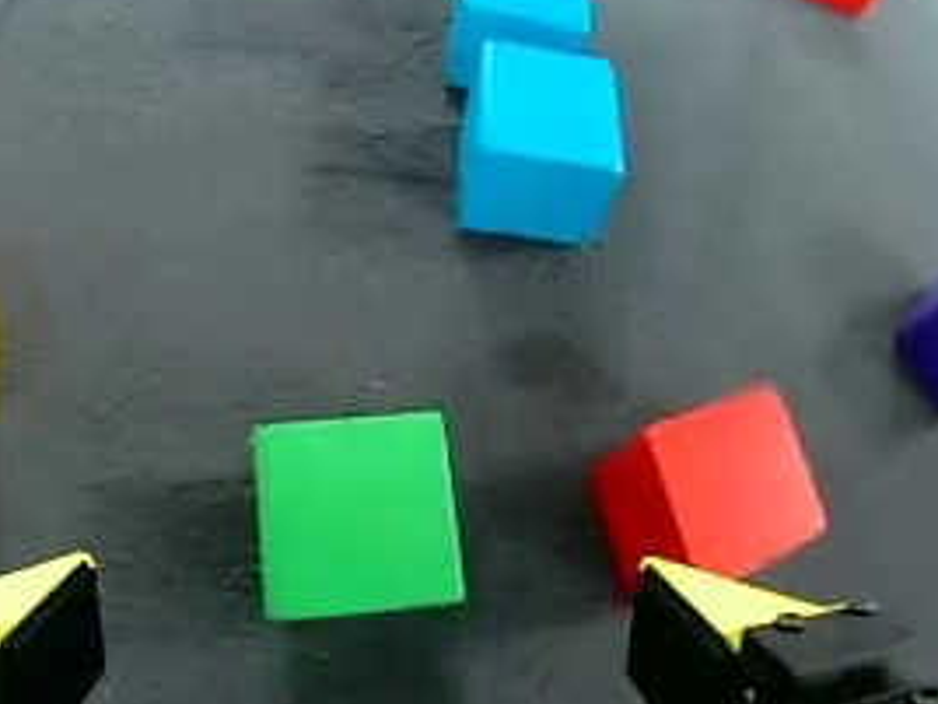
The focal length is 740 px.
Which way across the photo must the blue cube at pixel x=544, y=127 be dragged so that it reaches the red cube at pixel x=705, y=492? Answer right or left.
Options: left | right
right
To end up at the green cube at pixel x=355, y=492, should the blue cube at pixel x=544, y=127 be nudged left or right?
Options: right | left
left
Compared with 70 mm, is the green cube at pixel x=355, y=492 narrower?
Options: No | Yes
Yes
Tell me whether the blue cube at pixel x=544, y=127 needs to go down or up in the image to reach the red cube at pixel x=705, y=492.
Options: down | up
down
To put the green cube at pixel x=355, y=492 at the blue cube at pixel x=544, y=127, which way in the frame must it move? Answer with up or down.
Options: up | down
up
